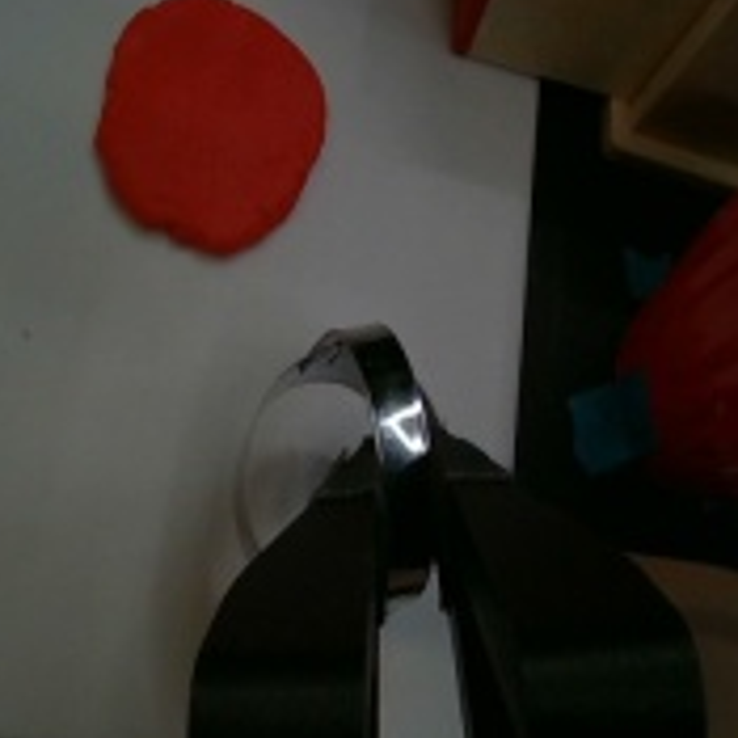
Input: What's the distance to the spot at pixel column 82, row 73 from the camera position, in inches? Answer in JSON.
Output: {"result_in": 9.0}
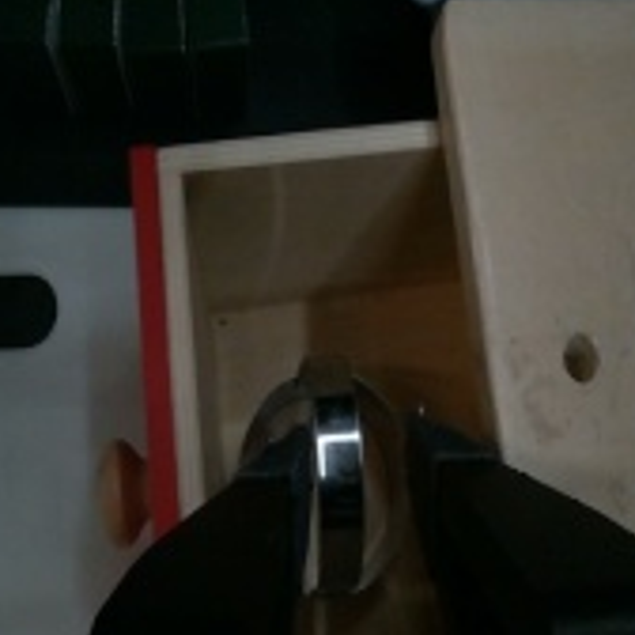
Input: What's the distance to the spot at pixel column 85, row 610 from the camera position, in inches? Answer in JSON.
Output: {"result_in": 7.9}
